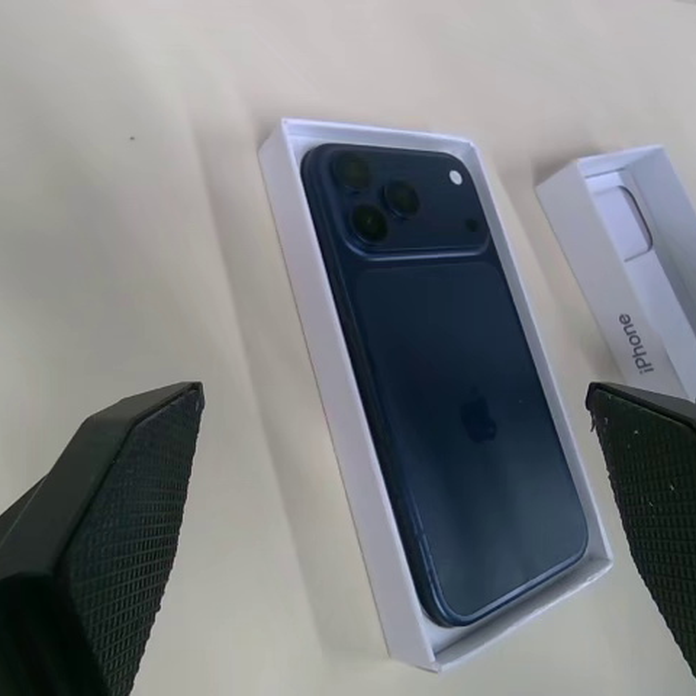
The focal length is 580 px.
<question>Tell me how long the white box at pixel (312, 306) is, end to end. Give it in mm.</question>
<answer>170 millimetres.</answer>
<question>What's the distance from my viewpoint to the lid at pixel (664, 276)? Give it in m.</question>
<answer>0.301 metres.</answer>
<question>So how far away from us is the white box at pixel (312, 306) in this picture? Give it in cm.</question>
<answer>17.6 centimetres.</answer>
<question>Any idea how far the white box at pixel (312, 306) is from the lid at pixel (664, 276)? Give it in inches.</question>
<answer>8.7 inches.</answer>
